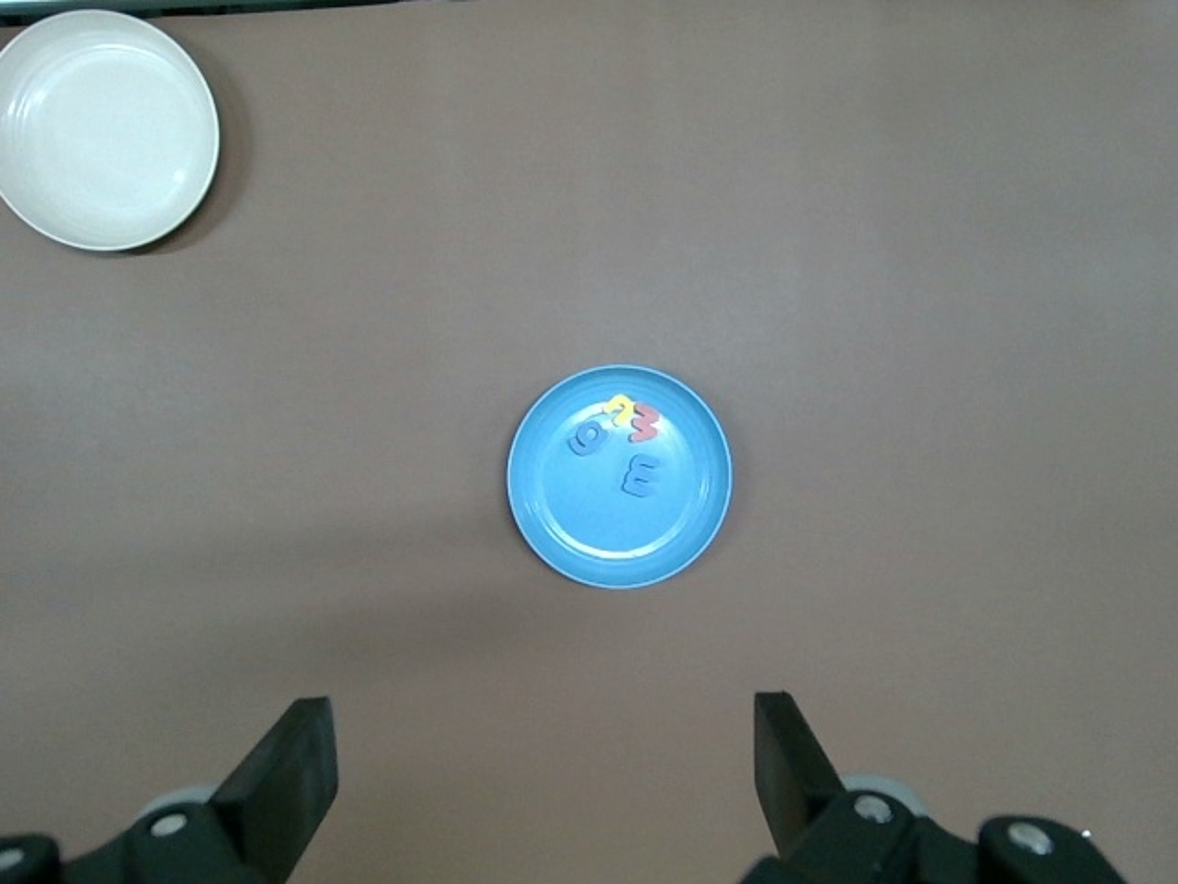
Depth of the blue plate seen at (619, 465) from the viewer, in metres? 0.643 metres
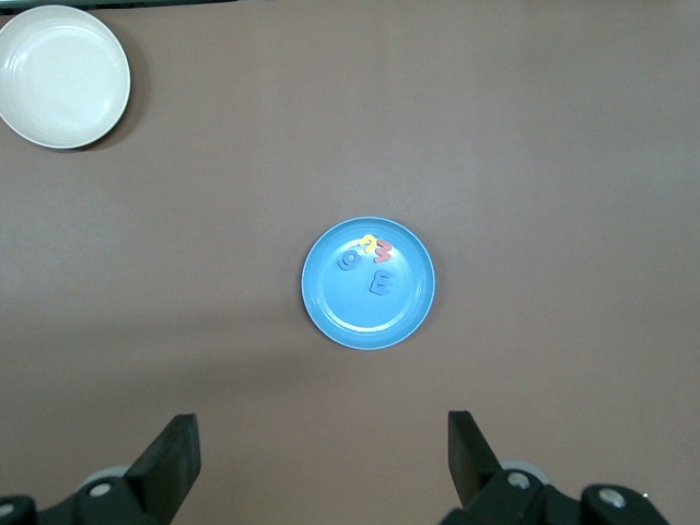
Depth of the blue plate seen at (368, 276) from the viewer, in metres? 0.643 metres
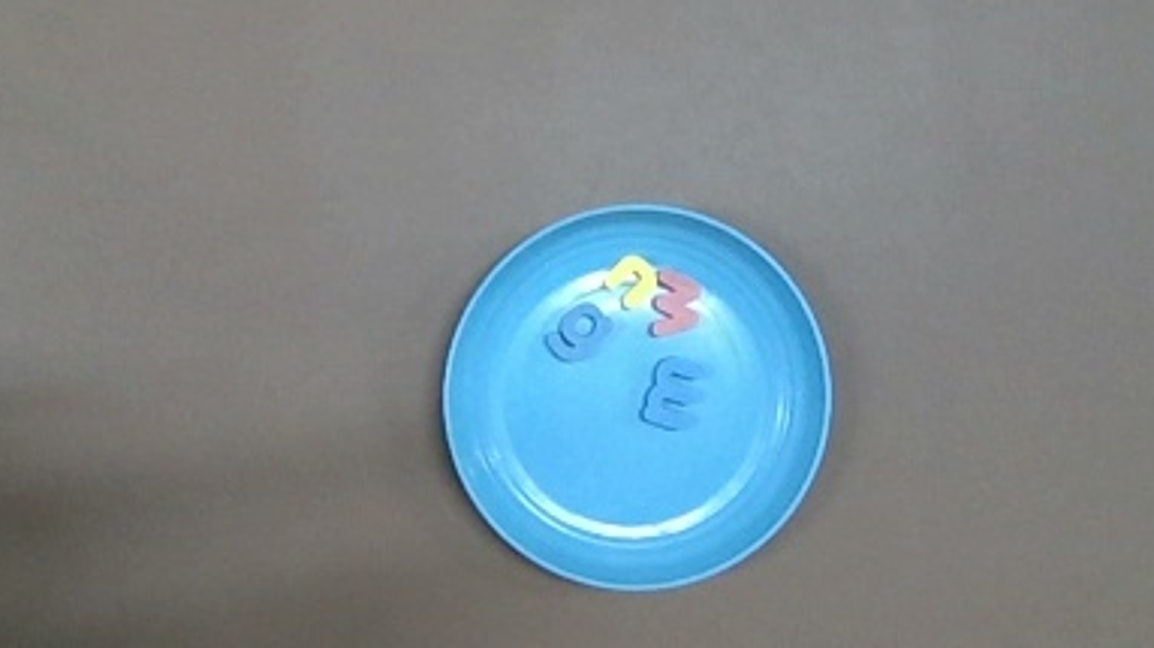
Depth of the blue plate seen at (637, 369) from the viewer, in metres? 0.612 metres
